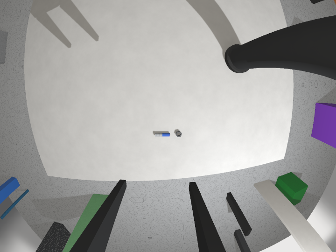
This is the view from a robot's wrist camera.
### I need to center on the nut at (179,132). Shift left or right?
right

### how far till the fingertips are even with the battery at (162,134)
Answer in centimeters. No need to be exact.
27

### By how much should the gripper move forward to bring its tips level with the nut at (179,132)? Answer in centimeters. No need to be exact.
27

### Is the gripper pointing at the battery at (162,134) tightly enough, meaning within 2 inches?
Yep

